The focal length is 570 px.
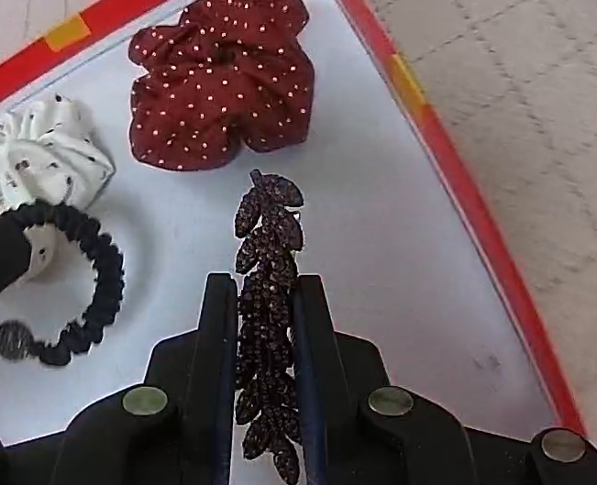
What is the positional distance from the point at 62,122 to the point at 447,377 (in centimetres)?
18.8

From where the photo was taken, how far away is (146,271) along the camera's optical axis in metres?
0.211

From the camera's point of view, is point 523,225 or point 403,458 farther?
point 523,225

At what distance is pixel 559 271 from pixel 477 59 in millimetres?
92

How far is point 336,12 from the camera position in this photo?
23.0 cm

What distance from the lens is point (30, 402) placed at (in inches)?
8.07

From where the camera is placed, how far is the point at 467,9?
21.8 centimetres

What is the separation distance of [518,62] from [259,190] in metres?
0.133

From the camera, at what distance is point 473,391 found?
0.536 feet

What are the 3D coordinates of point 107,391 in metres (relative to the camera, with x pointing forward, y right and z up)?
(0.197, -0.069, -0.057)

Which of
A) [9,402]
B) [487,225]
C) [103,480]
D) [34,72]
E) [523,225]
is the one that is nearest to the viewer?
[103,480]

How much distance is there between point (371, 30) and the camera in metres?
0.198

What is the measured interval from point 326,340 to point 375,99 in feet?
0.427

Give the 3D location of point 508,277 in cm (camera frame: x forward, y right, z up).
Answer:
(15.5, 6.0, -1.2)

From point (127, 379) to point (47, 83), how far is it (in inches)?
6.70

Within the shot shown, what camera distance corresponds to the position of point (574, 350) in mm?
161

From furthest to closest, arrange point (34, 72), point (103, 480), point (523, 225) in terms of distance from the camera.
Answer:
point (34, 72) → point (523, 225) → point (103, 480)

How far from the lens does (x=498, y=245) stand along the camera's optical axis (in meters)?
0.154

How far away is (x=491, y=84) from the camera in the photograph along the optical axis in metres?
0.203

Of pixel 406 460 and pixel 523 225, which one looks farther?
pixel 523 225

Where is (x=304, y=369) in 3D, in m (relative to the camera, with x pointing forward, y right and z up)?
(0.099, 0.001, -0.023)

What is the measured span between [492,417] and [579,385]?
0.095ft

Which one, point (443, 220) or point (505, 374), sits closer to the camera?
point (505, 374)
